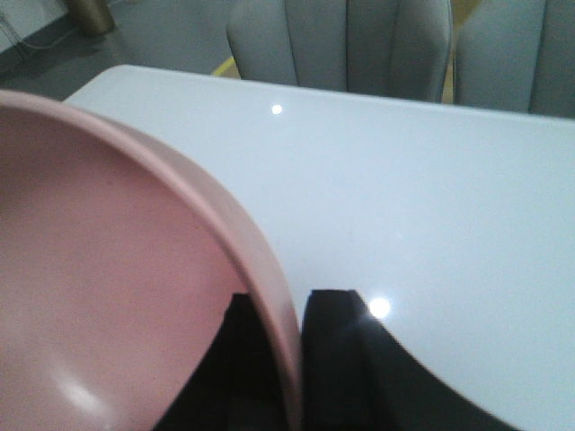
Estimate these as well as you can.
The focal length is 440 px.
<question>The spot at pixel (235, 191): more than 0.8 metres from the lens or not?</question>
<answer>no</answer>
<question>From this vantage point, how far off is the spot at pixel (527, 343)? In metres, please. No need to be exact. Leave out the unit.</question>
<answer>0.39</answer>
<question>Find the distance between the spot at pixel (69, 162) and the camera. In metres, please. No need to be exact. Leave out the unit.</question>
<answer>0.13</answer>
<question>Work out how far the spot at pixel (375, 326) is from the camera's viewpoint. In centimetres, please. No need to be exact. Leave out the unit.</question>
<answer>10</answer>
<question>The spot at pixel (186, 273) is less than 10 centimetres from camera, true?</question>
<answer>no</answer>
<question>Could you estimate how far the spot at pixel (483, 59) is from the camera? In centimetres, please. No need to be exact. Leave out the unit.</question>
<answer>76</answer>
